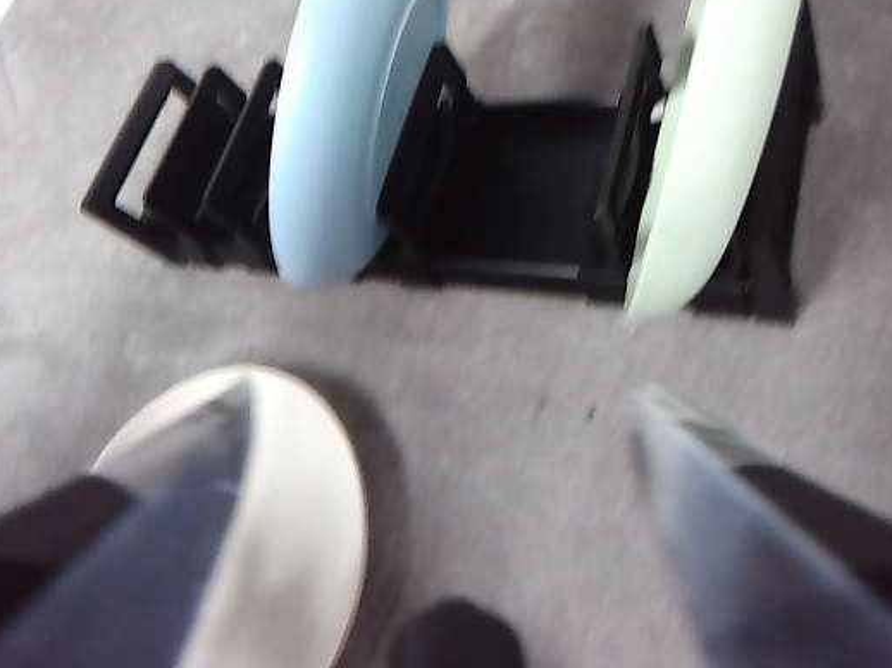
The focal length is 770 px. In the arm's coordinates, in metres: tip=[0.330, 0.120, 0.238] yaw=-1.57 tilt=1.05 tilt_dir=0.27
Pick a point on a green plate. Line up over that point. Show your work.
Green plate: at (724, 68)
Spot straight below the gripper: (678, 629)
Offset right in the image ≈ 0.060 m
Offset up in the image ≈ 0.105 m
Image right, in the arm's axes = (cos(yaw), sin(yaw)) = (cos(-1.57), sin(-1.57)) = (0.001, -1.000)
Image up, in the arm's axes = (-sin(yaw), cos(yaw)) = (1.000, 0.001)
Move = offset right * image right + offset up * image up = 0.060 * (0.001, -1.000) + 0.105 * (1.000, 0.001) = (0.105, -0.060) m
Goal = tip + move = (0.330, 0.120) + (0.105, -0.060) = (0.435, 0.060) m
Distance to move = sqrt(0.105^2 + (-0.060)^2) = 0.121 m
Lined up to begin with (within 0.02 m)? 0.121 >= 0.02, so no
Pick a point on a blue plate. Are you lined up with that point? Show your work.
Blue plate: at (353, 83)
Spot straight below the gripper: (678, 629)
Offset right in the image ≈ -0.064 m
Offset up in the image ≈ 0.163 m
Image right, in the arm's axes = (cos(yaw), sin(yaw)) = (cos(-1.57), sin(-1.57)) = (0.001, -1.000)
Image up, in the arm's axes = (-sin(yaw), cos(yaw)) = (1.000, 0.001)
Move = offset right * image right + offset up * image up = -0.064 * (0.001, -1.000) + 0.163 * (1.000, 0.001) = (0.163, 0.064) m
Goal = tip + move = (0.330, 0.120) + (0.163, 0.064) = (0.493, 0.184) m
Distance to move = sqrt(0.163^2 + 0.064^2) = 0.175 m
Lined up (within 0.02 m)? 0.175 >= 0.02, so no
